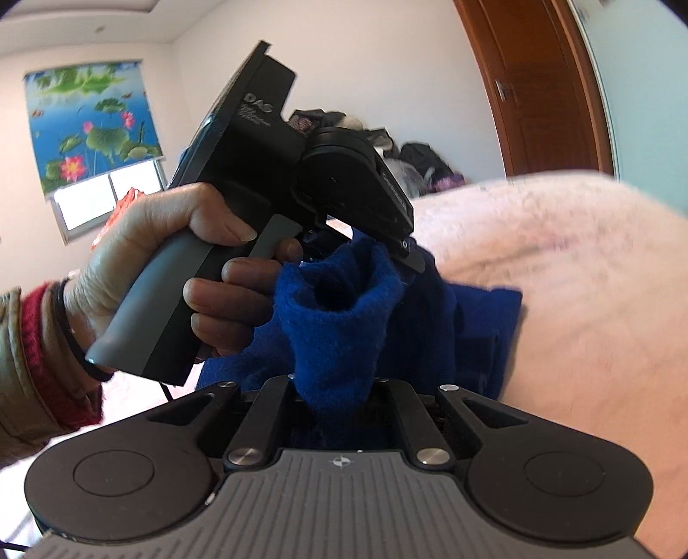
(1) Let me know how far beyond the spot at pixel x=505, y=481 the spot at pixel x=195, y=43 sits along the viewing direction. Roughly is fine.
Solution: 220 centimetres.
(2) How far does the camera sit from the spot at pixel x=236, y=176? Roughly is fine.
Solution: 15 centimetres.
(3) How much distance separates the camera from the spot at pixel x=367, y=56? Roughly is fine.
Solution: 193 centimetres.
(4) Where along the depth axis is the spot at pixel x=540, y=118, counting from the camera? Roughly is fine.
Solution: 170 centimetres.
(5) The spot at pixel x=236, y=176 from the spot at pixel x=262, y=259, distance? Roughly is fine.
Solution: 5 centimetres.
